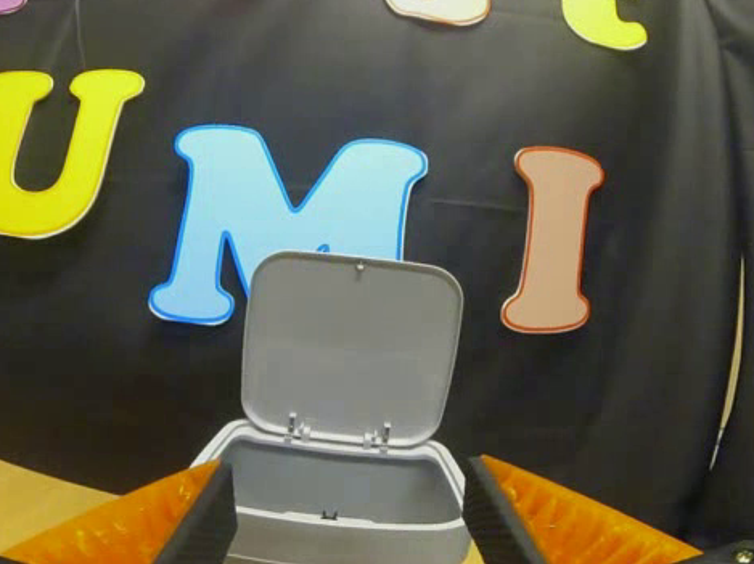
Please work out how wide the bin lid is. In centimeters, please. -> 18.7
how far between the white bin seen at (348, 548) and the bin lid seen at (348, 315)
In centimeters, please. -> 23.1
Which is more close to camera, the white bin or the bin lid? -> white bin
